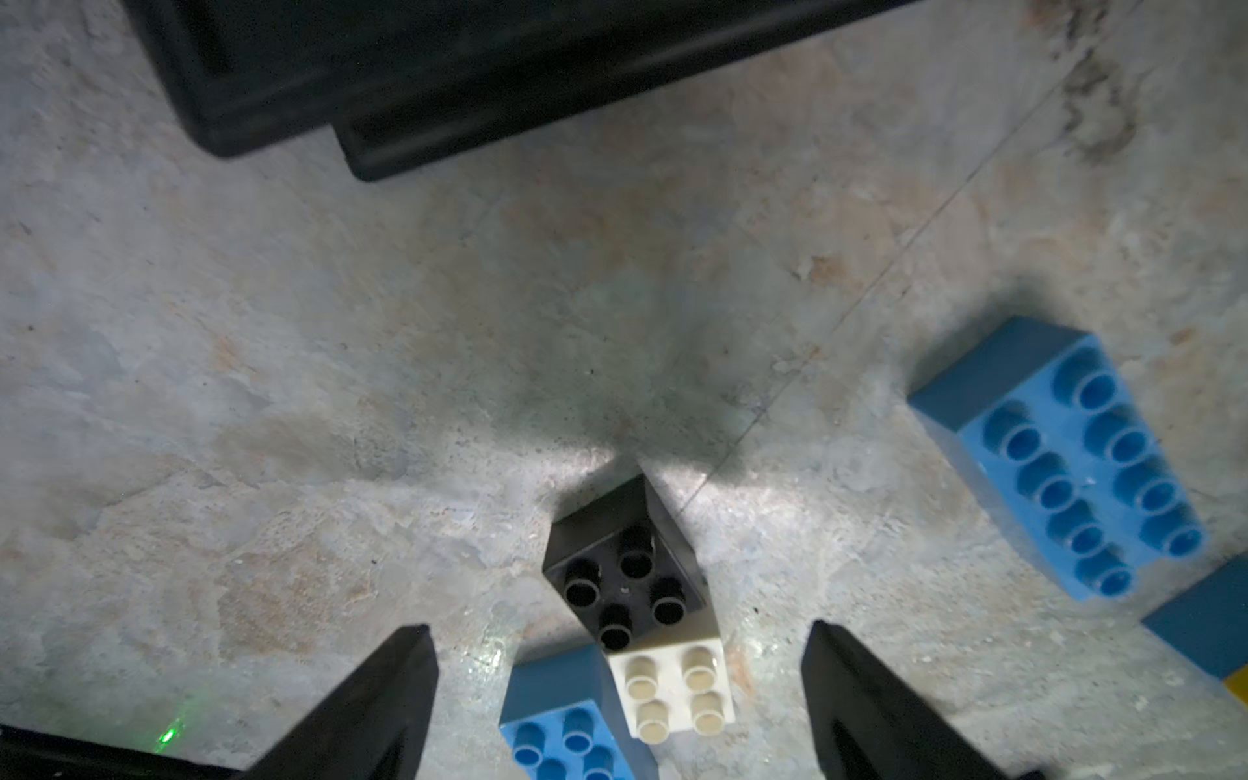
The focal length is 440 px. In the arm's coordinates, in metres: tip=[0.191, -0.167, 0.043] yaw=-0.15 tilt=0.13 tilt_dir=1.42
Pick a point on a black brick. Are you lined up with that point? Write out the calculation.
Black brick: pixel (624, 582)
Spot straight below the gripper: (616, 585)
Gap right in the image ~ 0.003 m
Gap up in the image ~ 0.001 m
Image right, in the arm's axes = (cos(yaw), sin(yaw)) = (cos(-0.15), sin(-0.15)) = (0.989, -0.149)
Image up, in the arm's axes = (-sin(yaw), cos(yaw)) = (0.149, 0.989)
Move = gap right * image right + gap up * image up = 0.003 * (0.989, -0.149) + 0.001 * (0.149, 0.989) = (0.003, 0.001) m
Target = tip + move = (0.191, -0.167) + (0.003, 0.001) = (0.194, -0.166) m
Length of the move = sqrt(0.003**2 + 0.001**2) = 0.003 m
Lined up (within 0.02 m)? 0.003 < 0.02, so yes
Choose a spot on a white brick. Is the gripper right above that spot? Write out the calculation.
White brick: pixel (675, 695)
Spot straight below the gripper: (616, 585)
Gap right in the image ~ 0.017 m
Gap up in the image ~ -0.037 m
Image right, in the arm's axes = (cos(yaw), sin(yaw)) = (cos(-0.15), sin(-0.15)) = (0.989, -0.149)
Image up, in the arm's axes = (-sin(yaw), cos(yaw)) = (0.149, 0.989)
Move = gap right * image right + gap up * image up = 0.017 * (0.989, -0.149) + (-0.037) * (0.149, 0.989) = (0.011, -0.039) m
Target = tip + move = (0.191, -0.167) + (0.011, -0.039) = (0.202, -0.206) m
Length of the move = sqrt(0.011**2 + (-0.039)**2) = 0.041 m
Lined up (within 0.02 m)? 0.041 >= 0.02, so no
